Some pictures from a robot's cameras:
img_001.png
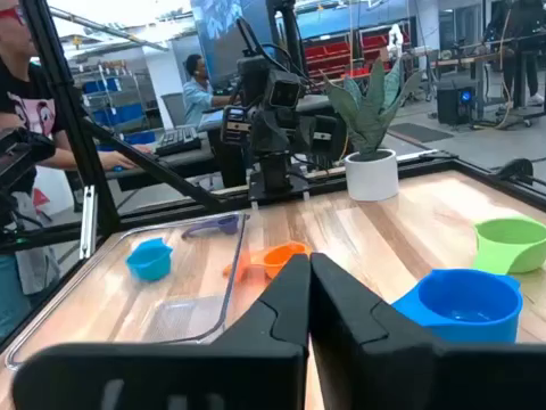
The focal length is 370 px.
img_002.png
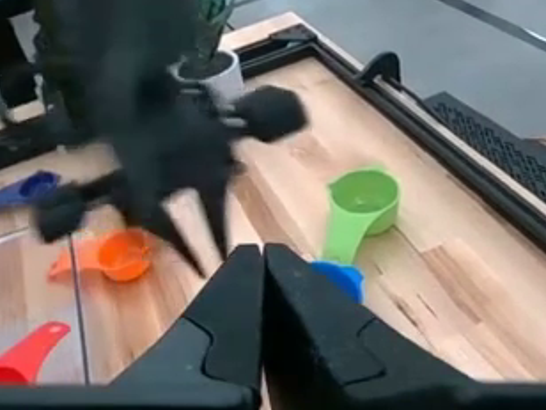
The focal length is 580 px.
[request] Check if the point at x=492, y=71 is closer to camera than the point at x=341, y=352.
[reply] no
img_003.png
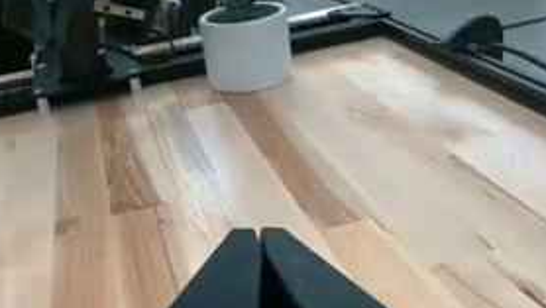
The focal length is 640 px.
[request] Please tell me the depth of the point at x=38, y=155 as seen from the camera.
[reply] about 0.60m
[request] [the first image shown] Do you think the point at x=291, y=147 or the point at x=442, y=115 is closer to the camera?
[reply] the point at x=291, y=147
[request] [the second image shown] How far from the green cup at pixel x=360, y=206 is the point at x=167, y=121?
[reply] about 0.35m
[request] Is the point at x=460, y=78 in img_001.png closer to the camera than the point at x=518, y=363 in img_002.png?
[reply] no
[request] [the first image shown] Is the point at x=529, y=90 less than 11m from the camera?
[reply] yes
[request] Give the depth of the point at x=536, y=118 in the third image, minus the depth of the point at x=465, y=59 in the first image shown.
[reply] -4.22m
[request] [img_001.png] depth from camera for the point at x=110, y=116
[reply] about 4.80m
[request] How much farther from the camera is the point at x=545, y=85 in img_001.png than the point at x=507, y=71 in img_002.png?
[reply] 2.04m
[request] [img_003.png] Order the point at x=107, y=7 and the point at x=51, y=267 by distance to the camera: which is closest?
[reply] the point at x=51, y=267
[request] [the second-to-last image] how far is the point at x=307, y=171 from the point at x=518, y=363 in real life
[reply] about 0.32m
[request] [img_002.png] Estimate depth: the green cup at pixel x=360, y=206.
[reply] about 0.63m
